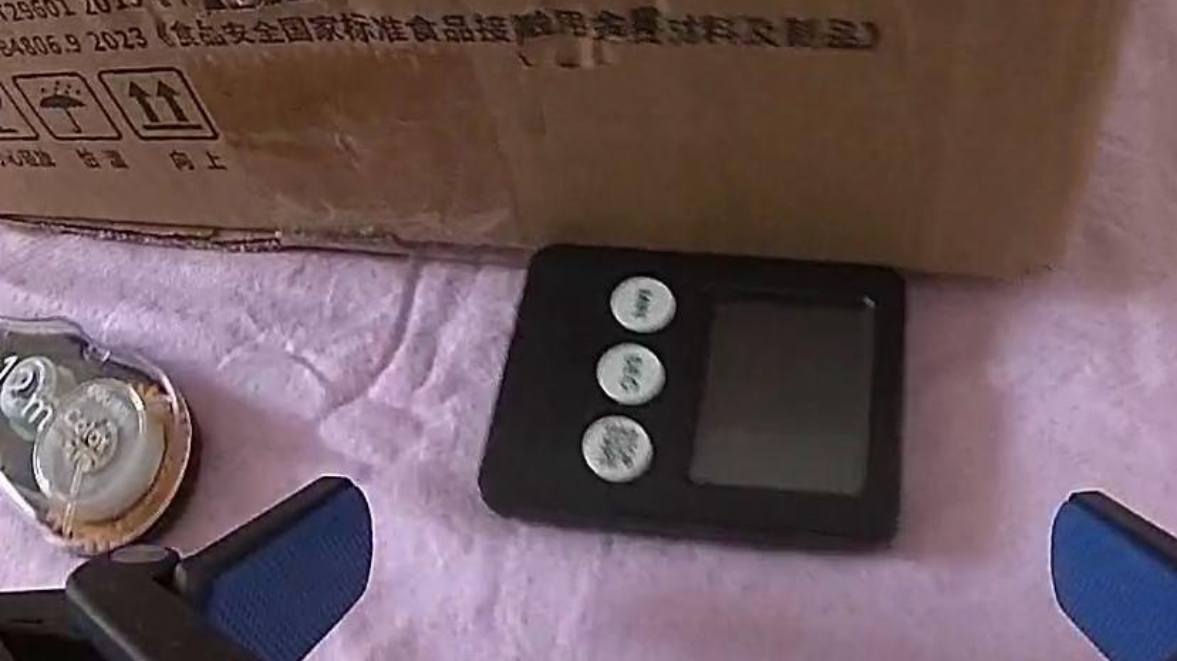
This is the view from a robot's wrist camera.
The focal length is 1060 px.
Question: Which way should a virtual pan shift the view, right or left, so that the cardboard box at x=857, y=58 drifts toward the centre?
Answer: right

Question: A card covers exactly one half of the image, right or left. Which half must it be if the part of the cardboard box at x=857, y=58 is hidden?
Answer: right

